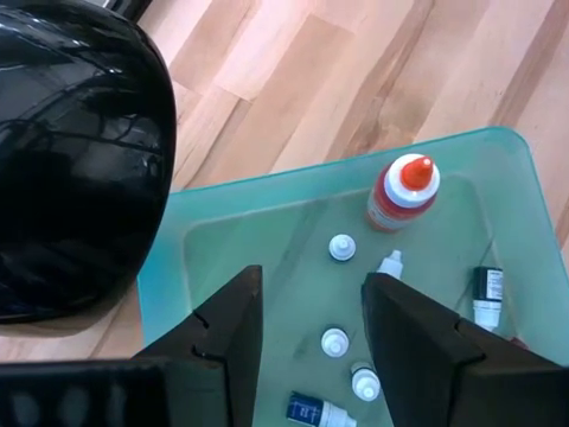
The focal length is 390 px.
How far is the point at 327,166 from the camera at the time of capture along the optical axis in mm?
272

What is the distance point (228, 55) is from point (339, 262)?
8.08 inches

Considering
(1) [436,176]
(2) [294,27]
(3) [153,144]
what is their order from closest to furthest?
(3) [153,144] → (1) [436,176] → (2) [294,27]

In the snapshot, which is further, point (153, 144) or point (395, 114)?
point (395, 114)

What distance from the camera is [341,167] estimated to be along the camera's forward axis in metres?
0.28

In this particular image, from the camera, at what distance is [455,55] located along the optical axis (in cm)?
31.7

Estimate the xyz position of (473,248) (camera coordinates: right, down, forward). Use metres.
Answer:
(0.141, 0.026, 0.287)

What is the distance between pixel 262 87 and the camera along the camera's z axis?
330 millimetres

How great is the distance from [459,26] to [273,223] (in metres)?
0.23

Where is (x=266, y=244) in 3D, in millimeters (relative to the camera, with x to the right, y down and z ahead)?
(-15, 25, 304)

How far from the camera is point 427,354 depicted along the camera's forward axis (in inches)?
2.75

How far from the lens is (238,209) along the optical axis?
1.019ft

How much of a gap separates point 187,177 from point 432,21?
245 millimetres

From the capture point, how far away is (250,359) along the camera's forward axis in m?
0.08

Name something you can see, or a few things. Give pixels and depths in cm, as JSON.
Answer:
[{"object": "dark bottle", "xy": [486, 298], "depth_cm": 26.2}]

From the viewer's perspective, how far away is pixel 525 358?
2.42 inches

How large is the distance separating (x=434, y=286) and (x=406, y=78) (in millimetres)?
169

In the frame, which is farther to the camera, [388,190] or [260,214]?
[260,214]
